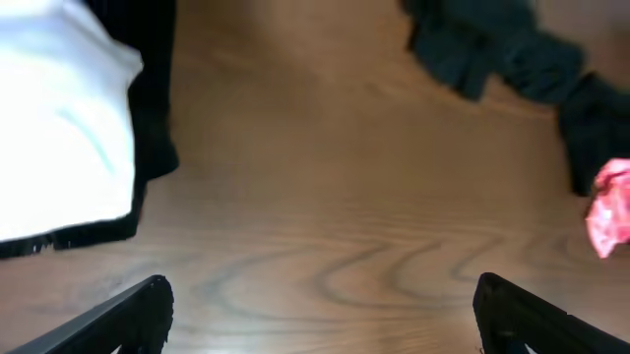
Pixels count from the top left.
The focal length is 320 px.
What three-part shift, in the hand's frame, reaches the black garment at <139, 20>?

14.4 cm to the left, 7.4 cm up and 21.5 cm forward

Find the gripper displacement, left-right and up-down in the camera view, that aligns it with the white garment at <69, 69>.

13.9 cm to the left and 4.9 cm up

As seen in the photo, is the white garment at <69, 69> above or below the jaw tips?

above

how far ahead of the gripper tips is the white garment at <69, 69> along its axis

11.6 cm

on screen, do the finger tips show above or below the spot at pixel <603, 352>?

above

